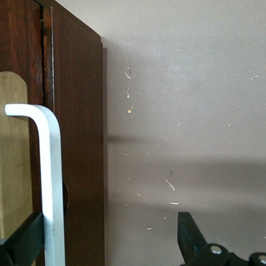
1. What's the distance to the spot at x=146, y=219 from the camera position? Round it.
Around 29cm.
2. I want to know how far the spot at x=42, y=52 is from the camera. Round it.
Around 17cm.
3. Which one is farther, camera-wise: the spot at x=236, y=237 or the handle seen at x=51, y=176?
The spot at x=236, y=237.
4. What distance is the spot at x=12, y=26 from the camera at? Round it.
Around 14cm.
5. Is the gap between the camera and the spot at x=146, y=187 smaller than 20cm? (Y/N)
N.
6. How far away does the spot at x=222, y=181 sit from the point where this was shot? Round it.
Around 26cm.
